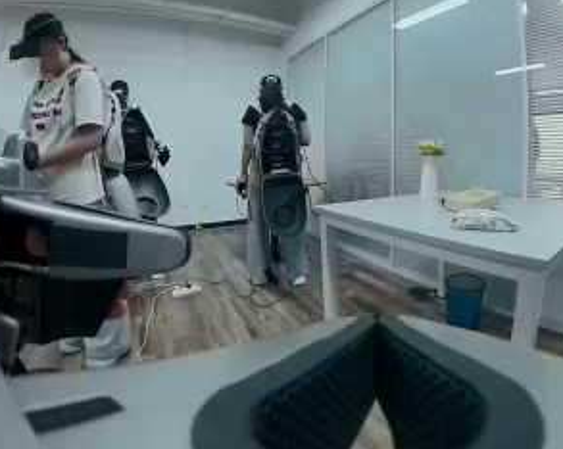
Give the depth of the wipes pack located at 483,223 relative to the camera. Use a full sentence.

The estimated depth of the wipes pack located at 483,223 from the camera is 0.71 metres.

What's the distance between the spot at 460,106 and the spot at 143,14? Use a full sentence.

The spot at 143,14 lies at a distance from the spot at 460,106 of about 4.14 metres.

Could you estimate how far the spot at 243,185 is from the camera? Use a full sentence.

The camera sees the spot at 243,185 at a depth of 2.35 metres.

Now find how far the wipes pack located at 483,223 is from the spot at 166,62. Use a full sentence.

The distance from the spot at 166,62 to the wipes pack located at 483,223 is 4.23 metres.

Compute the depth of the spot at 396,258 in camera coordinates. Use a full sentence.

The spot at 396,258 has a depth from the camera of 2.36 metres.

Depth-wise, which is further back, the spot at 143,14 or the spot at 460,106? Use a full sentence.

Of the pair the spot at 143,14 and the spot at 460,106, the one farther out is the spot at 143,14.

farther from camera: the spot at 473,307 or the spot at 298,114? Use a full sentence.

Of the spot at 473,307 and the spot at 298,114, the more remote from the camera is the spot at 298,114.

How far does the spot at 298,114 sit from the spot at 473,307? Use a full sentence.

As the crow flies, the spot at 473,307 to the spot at 298,114 is 1.76 metres.

